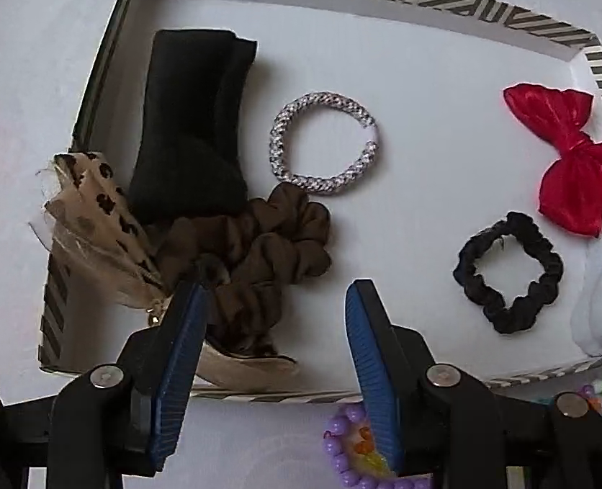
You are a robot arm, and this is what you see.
[INFO] farther from lens, point (204, 217) or point (589, 120): point (589, 120)
[INFO] point (204, 217)–point (99, 312) distance: 7cm
[INFO] point (531, 17) distance from lens: 24cm
[INFO] deeper object, point (108, 376) vs point (99, 312): point (99, 312)
[INFO] measured distance point (589, 120) to point (189, 326): 31cm
[INFO] distance camera to point (189, 326): 10cm
[INFO] point (443, 300) camera depth: 21cm
